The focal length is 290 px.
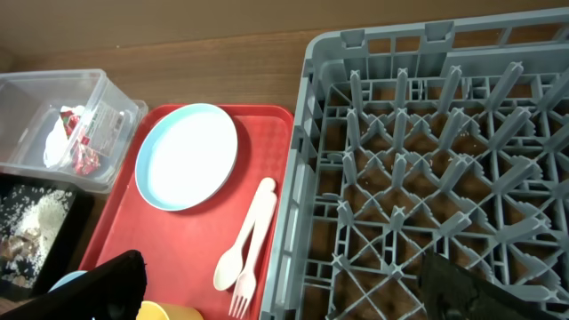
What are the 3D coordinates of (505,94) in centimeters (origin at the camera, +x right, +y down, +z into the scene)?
(25.2, -7.3, 32.1)

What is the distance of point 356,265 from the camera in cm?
32.6

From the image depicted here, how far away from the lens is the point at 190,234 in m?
0.414

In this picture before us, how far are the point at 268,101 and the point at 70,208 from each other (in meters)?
0.360

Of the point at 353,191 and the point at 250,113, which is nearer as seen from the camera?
the point at 353,191

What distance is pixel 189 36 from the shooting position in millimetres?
582

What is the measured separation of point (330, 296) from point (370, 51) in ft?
1.019

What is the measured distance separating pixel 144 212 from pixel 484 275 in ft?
1.494

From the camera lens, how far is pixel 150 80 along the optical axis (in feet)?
1.907

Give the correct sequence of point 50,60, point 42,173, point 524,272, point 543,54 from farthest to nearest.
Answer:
point 50,60 → point 42,173 → point 543,54 → point 524,272

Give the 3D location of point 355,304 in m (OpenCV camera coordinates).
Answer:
(0.079, 0.157, 0.310)

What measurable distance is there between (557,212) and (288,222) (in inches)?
10.78

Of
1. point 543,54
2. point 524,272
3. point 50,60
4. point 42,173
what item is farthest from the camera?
point 50,60

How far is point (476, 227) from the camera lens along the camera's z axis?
30.8 cm

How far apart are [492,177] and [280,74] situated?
335mm

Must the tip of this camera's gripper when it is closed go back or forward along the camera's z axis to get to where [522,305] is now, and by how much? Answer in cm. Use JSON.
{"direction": "back", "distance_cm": 3.3}

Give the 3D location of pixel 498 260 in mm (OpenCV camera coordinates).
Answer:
(221, 104, 291)

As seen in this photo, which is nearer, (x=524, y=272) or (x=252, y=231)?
(x=524, y=272)

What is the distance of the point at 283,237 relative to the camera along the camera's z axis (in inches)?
10.92

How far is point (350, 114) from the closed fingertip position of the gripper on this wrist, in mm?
250

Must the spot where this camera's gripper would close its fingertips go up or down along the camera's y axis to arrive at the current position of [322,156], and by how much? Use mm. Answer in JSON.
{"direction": "up", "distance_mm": 38}

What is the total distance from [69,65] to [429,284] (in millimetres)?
869

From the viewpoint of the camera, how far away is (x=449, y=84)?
12.53 inches

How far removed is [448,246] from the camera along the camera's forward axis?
30.8 centimetres

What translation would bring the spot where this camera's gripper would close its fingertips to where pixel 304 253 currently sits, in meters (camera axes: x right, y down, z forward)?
(0.027, 0.075, 0.239)

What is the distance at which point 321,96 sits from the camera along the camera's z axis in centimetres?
40.7

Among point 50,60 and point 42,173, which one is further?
point 50,60
